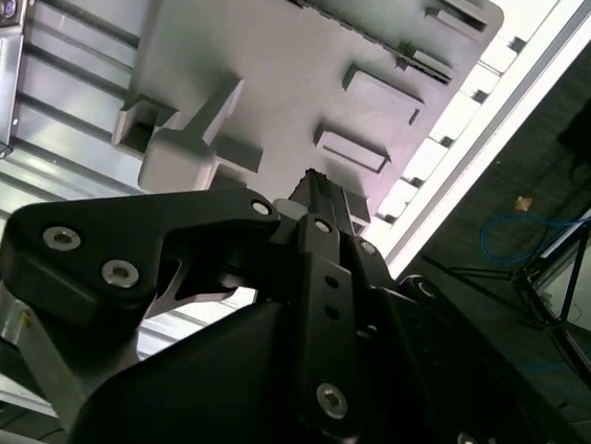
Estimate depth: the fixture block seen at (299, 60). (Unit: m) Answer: 0.29 m.
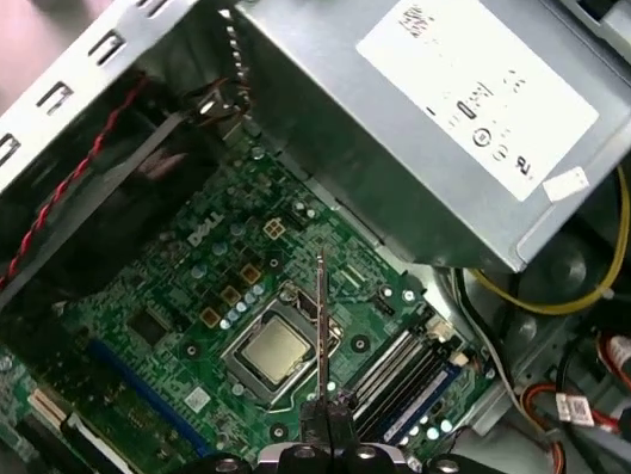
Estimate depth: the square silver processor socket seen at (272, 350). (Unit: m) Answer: 0.29 m.
